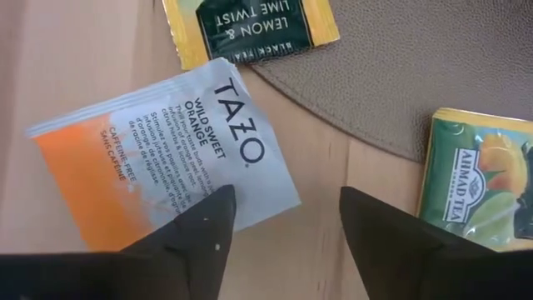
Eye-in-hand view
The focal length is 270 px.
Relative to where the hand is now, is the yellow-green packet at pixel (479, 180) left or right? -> right
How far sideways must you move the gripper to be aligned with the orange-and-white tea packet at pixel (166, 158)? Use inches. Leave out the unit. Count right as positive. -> -1.8
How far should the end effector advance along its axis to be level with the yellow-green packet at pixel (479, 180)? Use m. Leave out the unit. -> 0.005
